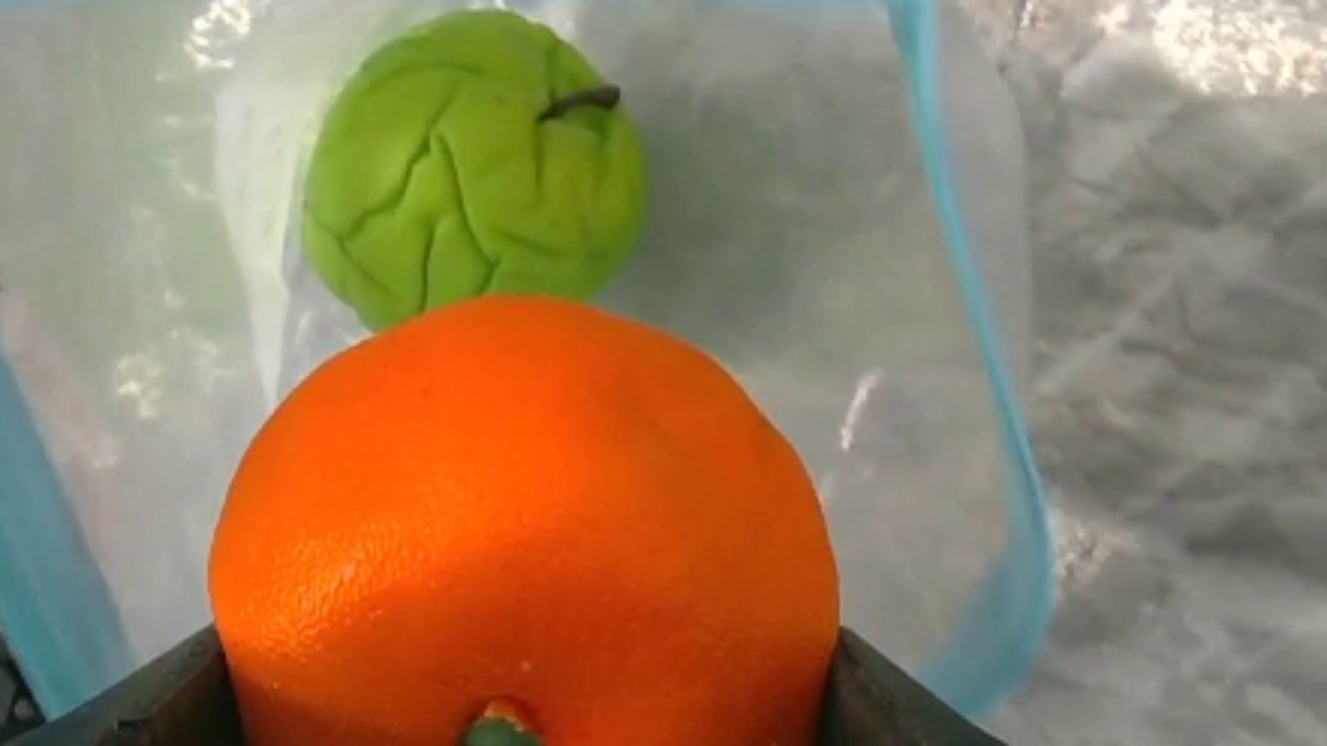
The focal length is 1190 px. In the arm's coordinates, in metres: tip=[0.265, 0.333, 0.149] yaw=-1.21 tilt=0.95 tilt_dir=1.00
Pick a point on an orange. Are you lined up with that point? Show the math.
Orange: at (528, 570)
Spot straight below the gripper: (531, 648)
Error right in the picture: about 0.020 m
Error up in the picture: about 0.017 m
Picture right, in the arm's axes = (cos(yaw), sin(yaw)) = (cos(-1.21), sin(-1.21)) = (0.353, -0.936)
Picture up, in the arm's axes = (-sin(yaw), cos(yaw)) = (0.936, 0.353)
Move = error right * picture right + error up * picture up = 0.020 * (0.353, -0.936) + 0.017 * (0.936, 0.353) = (0.023, -0.013) m
Target = tip + move = (0.265, 0.333) + (0.023, -0.013) = (0.288, 0.320) m
Length of the move = sqrt(0.023^2 + (-0.013)^2) = 0.026 m
Lined up (within 0.02 m)? 0.026 >= 0.02, so no
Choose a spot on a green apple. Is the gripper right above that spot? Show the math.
Green apple: at (473, 169)
Spot straight below the gripper: (531, 648)
Error right in the picture: about -0.065 m
Error up in the picture: about 0.068 m
Picture right, in the arm's axes = (cos(yaw), sin(yaw)) = (cos(-1.21), sin(-1.21)) = (0.353, -0.936)
Picture up, in the arm's axes = (-sin(yaw), cos(yaw)) = (0.936, 0.353)
Move = error right * picture right + error up * picture up = -0.065 * (0.353, -0.936) + 0.068 * (0.936, 0.353) = (0.041, 0.085) m
Target = tip + move = (0.265, 0.333) + (0.041, 0.085) = (0.306, 0.418) m
Length of the move = sqrt(0.041^2 + 0.085^2) = 0.094 m
Lined up (within 0.02 m)? 0.094 >= 0.02, so no
